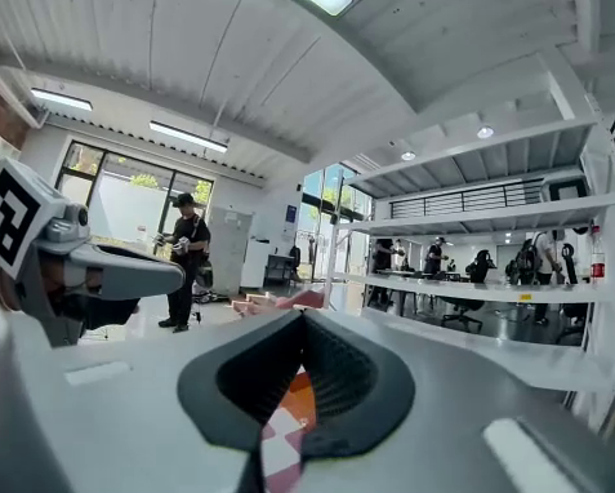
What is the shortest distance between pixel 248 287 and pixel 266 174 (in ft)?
8.26

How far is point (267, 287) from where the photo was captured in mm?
4381

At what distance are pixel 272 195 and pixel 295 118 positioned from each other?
2.67 meters

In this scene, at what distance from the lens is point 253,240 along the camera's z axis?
3.94m

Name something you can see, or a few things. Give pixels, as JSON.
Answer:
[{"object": "box", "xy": [295, 403]}]

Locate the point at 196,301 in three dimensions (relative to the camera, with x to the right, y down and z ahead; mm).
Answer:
(-1812, 951, 2966)

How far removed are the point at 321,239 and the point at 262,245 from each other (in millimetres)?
2282

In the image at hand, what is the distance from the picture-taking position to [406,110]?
4.935 ft

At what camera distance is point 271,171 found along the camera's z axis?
12.909 feet

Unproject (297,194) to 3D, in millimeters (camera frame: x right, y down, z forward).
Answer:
(-278, -1404, 5096)

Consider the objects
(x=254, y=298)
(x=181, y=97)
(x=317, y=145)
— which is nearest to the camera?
(x=181, y=97)

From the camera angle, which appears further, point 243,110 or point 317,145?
point 317,145

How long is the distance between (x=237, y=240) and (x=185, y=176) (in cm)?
186.9

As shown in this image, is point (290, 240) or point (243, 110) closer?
point (243, 110)

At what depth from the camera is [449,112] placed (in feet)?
4.33

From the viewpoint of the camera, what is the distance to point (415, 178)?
1390 mm

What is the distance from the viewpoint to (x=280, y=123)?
2.27m

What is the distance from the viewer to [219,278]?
3.63 meters
